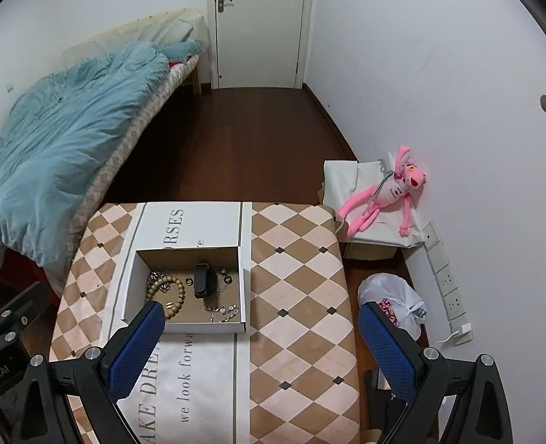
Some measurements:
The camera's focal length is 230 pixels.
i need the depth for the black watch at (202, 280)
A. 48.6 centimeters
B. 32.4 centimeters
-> B
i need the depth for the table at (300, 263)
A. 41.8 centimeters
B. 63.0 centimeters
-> A
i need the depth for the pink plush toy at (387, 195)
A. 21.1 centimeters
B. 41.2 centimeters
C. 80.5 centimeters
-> C
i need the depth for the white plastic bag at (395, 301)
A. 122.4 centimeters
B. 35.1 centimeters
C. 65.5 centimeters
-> C
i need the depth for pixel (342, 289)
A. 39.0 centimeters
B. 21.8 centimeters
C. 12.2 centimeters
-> A
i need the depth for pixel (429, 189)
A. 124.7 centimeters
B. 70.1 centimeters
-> B
